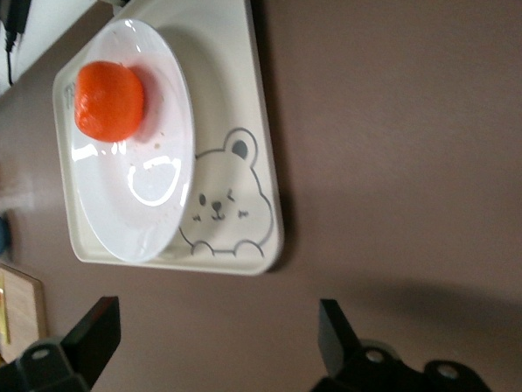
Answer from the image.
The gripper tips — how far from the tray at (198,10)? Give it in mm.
238 millimetres.

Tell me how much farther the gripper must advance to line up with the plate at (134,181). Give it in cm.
20.8 centimetres.

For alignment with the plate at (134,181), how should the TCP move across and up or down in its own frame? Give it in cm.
10.6 centimetres left, then 3.8 centimetres up.

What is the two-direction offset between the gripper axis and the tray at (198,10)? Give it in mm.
26 millimetres left, then 189 millimetres up.

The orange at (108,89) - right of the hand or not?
No.

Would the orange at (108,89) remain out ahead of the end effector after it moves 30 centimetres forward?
No.

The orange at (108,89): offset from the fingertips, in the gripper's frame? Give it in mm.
105 millimetres left, then 125 millimetres up, then 143 millimetres forward.

